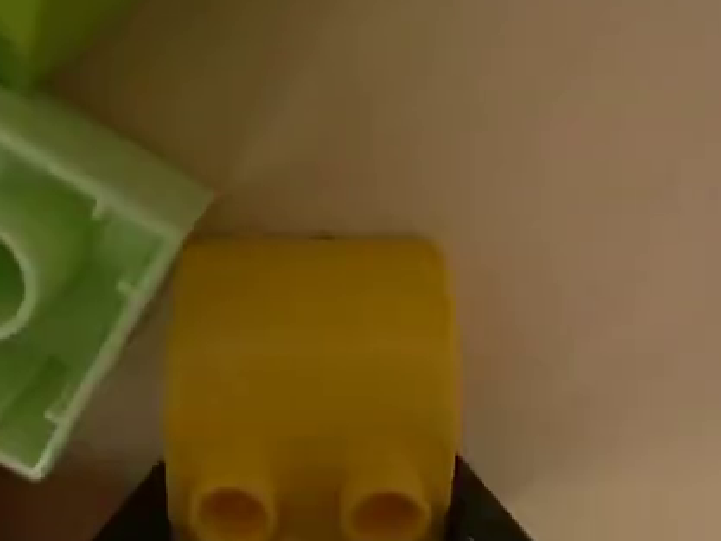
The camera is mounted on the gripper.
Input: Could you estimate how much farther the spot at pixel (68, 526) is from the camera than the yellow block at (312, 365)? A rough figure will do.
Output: 0.03 m
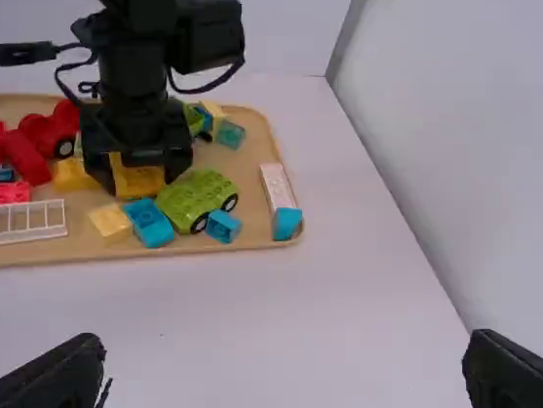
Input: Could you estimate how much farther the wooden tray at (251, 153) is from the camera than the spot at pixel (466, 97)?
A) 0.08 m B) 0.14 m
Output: A
